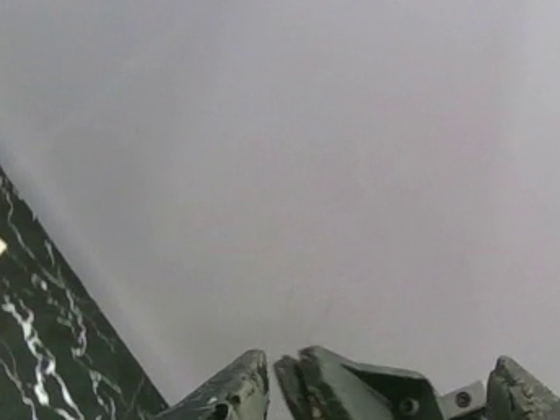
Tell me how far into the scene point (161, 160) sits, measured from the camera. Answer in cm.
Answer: Approx. 80.8 cm
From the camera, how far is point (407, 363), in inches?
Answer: Approx. 29.3 in
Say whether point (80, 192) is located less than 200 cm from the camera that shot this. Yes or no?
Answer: Yes
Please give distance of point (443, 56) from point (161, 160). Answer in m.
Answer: Approx. 0.328 m
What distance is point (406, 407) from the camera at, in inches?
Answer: Approx. 9.1 in
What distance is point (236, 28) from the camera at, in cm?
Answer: Approx. 74.7 cm
